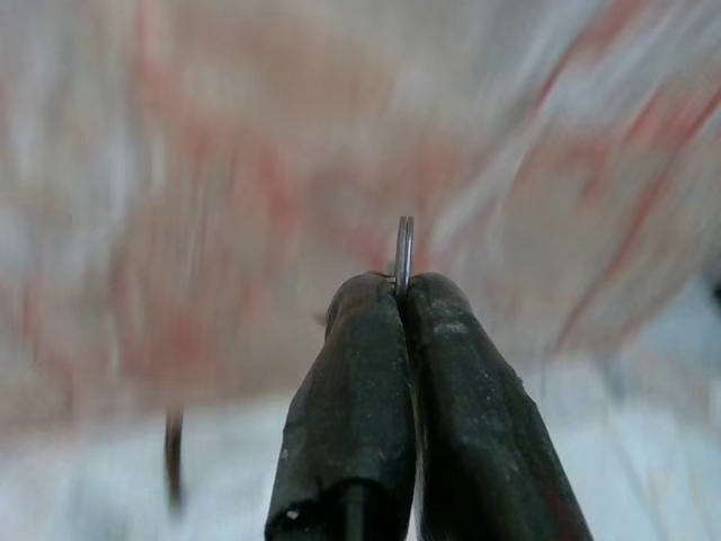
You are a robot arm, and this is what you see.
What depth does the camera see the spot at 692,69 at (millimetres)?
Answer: ~336 millimetres.
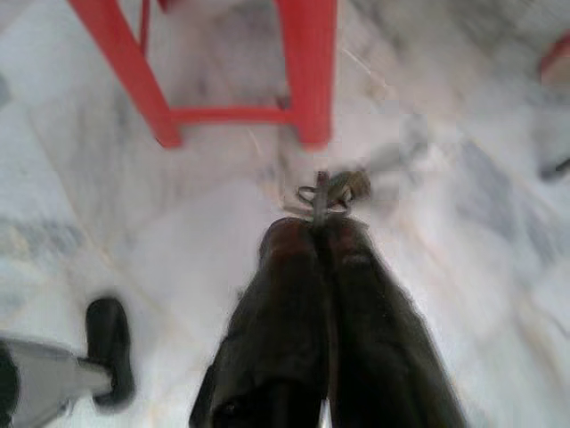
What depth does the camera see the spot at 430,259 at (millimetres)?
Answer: ~667 millimetres.
